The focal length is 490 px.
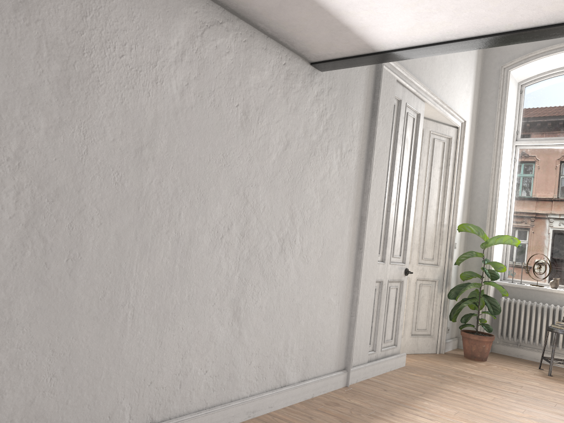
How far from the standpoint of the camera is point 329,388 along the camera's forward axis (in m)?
3.94

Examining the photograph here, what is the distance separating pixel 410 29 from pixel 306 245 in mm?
1624

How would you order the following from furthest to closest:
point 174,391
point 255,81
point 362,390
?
point 362,390
point 255,81
point 174,391

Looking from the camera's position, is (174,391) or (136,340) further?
(174,391)

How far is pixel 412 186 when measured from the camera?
16.9 ft

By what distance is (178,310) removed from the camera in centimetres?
267

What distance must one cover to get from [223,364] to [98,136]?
1.56 meters

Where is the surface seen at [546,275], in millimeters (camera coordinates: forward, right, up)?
(6437, 3488, -783)

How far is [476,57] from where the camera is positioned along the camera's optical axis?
21.3 ft

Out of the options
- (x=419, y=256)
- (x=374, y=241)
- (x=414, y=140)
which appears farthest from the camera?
(x=419, y=256)

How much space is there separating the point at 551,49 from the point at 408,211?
3135 mm

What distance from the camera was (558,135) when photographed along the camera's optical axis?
21.4ft

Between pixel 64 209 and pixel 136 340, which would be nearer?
pixel 64 209

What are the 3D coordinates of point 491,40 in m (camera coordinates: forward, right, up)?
(2.79, 1.20, 1.00)

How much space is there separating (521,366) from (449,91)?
11.0ft

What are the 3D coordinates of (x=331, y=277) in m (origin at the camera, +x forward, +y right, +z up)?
(3.92, 0.40, -0.49)

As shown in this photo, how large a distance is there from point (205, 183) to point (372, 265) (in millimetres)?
2197

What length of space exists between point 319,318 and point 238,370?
36.4 inches

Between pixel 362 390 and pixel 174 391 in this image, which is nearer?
pixel 174 391

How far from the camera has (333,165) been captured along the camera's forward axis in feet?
12.6

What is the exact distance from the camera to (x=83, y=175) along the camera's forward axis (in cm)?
219

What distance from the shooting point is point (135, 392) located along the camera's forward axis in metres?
2.48

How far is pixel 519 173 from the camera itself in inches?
267
